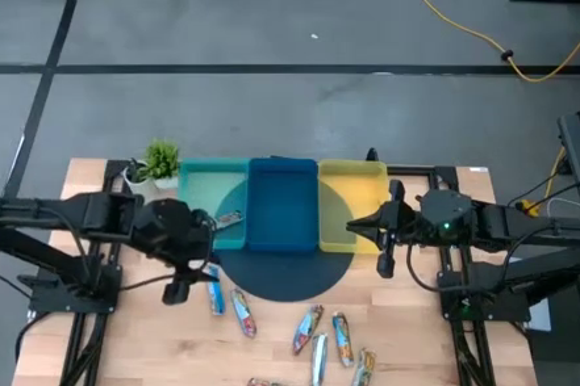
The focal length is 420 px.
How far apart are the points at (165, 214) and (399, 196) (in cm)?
42.2
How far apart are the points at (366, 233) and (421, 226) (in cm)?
10.2
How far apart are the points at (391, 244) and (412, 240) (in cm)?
3.8
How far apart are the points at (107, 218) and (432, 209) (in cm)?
50.2
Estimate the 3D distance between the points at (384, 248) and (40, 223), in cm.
57.5
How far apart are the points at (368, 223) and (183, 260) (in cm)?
35.7
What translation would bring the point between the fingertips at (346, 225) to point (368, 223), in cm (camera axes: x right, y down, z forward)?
4.1, -0.2, -1.4
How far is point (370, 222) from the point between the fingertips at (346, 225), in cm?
4.7
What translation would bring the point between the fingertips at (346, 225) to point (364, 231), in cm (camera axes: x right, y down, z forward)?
2.8, 1.3, -3.5
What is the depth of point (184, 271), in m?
0.738
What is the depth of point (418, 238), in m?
0.731
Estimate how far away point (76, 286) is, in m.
0.916
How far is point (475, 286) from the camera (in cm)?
90.5
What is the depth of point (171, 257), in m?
0.722
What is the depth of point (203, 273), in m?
0.766
